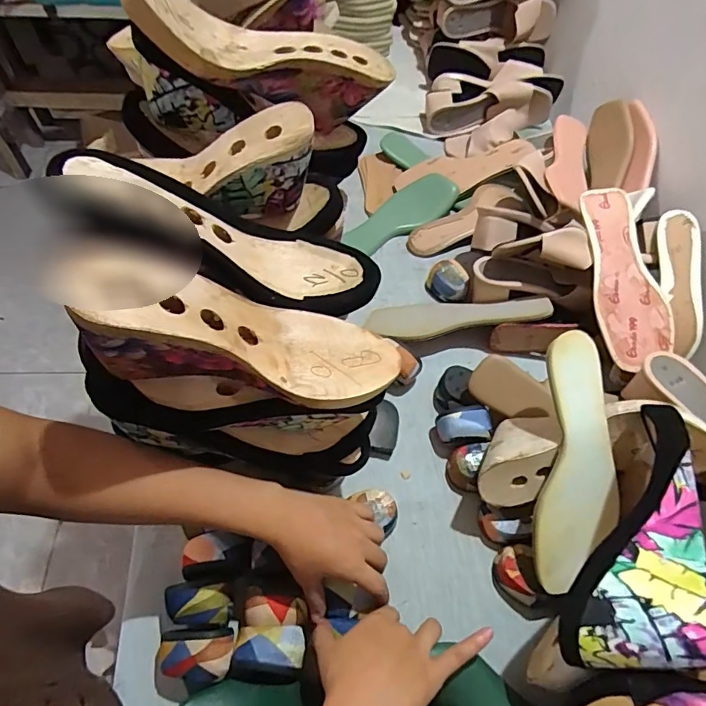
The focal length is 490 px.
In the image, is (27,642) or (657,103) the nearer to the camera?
(27,642)

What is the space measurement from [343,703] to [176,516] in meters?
0.18

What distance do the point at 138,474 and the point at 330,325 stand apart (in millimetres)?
187

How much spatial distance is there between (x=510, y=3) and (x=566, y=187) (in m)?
0.42

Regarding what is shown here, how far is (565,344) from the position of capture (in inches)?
18.47

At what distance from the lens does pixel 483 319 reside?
63.1 centimetres

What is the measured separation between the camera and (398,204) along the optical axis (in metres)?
0.79

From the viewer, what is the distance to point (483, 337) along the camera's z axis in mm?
644

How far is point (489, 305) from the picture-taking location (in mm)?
661

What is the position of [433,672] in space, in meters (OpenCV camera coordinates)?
(0.062, 0.245, 0.373)

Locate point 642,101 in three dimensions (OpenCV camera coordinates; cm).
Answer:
(44.0, -38.1, 73.7)

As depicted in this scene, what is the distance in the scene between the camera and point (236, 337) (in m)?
0.34

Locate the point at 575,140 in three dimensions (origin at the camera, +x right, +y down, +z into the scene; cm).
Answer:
(35.8, -34.2, 78.4)

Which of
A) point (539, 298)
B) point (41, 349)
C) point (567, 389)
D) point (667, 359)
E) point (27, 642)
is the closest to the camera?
point (27, 642)

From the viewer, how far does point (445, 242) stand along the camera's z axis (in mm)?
752

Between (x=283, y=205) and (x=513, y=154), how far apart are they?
1.666ft

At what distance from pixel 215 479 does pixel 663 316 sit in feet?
1.75

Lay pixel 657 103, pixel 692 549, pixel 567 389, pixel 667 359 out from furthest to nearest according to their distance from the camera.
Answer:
pixel 657 103
pixel 667 359
pixel 567 389
pixel 692 549

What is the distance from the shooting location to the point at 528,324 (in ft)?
2.05

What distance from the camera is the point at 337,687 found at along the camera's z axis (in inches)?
13.32

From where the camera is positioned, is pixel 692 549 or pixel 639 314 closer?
pixel 692 549

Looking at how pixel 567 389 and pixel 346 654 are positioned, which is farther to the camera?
pixel 567 389

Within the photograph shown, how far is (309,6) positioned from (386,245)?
330mm
